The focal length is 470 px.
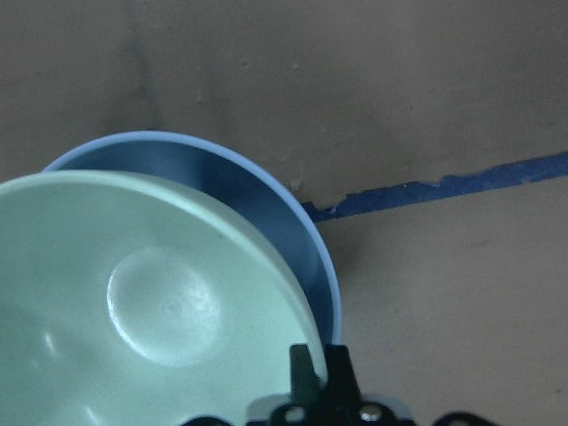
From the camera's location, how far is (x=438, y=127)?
0.667 feet

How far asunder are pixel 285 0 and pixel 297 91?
1.50 inches

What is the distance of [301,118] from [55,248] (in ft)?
0.369

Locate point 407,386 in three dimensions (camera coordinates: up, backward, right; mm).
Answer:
(-85, -235, 61)

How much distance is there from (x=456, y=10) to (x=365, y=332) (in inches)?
5.87

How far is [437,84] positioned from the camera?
19.9 cm

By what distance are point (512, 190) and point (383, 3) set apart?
9.7cm

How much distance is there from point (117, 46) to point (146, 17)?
0.061 ft

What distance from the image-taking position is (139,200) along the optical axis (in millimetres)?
170

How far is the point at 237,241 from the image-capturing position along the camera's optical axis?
0.146m

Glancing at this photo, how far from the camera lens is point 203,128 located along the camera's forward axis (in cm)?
21.6

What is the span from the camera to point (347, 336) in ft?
0.763

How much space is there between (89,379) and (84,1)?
164mm

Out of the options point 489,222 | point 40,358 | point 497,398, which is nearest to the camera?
point 40,358

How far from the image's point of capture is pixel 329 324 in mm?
206

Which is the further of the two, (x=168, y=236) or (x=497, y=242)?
(x=497, y=242)

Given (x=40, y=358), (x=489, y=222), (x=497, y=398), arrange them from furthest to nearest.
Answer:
(x=497, y=398) → (x=489, y=222) → (x=40, y=358)

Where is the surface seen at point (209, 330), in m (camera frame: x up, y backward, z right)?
(-0.050, -0.205, -0.032)

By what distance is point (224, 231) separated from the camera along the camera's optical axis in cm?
14.7

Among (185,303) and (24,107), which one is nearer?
(185,303)

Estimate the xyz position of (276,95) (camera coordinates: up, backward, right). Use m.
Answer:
(0.052, -0.208, -0.003)

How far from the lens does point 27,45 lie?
0.217 meters
